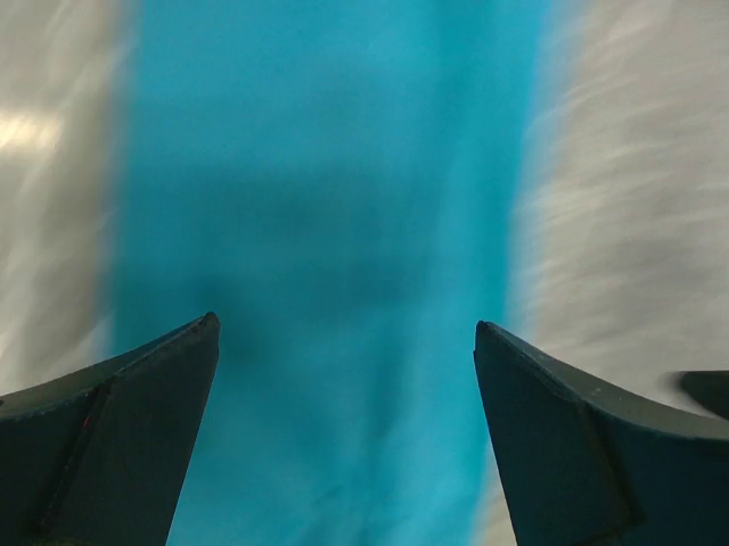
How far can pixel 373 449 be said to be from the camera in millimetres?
241

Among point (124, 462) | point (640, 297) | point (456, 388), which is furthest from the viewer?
point (640, 297)

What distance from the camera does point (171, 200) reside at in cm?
16.6

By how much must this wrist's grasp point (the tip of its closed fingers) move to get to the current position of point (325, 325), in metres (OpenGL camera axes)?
(-0.012, -0.006, -0.062)

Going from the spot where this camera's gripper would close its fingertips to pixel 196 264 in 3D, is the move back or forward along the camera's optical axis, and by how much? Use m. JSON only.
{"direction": "forward", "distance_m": 0.025}

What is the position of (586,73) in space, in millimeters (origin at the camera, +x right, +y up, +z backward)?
(142, 129, -281)

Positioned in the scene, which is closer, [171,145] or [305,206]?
[171,145]

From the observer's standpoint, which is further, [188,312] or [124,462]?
[188,312]

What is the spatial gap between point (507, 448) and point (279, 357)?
4.54 inches

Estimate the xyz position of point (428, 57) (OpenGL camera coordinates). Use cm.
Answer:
(3.2, 10.5, -21.2)

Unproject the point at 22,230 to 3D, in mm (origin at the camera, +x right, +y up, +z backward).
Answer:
(-115, 15, -148)

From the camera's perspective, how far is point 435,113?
0.723ft

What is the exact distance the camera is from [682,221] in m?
0.383

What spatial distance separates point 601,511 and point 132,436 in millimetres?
91

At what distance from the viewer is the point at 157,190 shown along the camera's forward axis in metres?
0.163

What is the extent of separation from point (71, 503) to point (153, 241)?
107 mm

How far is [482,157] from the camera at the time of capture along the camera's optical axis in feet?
0.796

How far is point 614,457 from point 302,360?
0.157 m

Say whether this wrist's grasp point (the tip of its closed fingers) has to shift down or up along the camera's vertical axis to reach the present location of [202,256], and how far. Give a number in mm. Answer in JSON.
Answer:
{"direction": "up", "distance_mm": 25}

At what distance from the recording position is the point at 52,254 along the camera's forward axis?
15.4 centimetres

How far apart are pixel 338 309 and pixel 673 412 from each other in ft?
0.496

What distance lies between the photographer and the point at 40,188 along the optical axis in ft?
0.488

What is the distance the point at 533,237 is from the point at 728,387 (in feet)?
0.453

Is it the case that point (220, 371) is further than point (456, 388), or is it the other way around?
point (456, 388)

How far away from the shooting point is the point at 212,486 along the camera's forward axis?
0.198m

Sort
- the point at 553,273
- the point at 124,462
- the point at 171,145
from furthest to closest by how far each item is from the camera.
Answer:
the point at 553,273
the point at 171,145
the point at 124,462

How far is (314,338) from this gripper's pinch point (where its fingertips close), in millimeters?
63
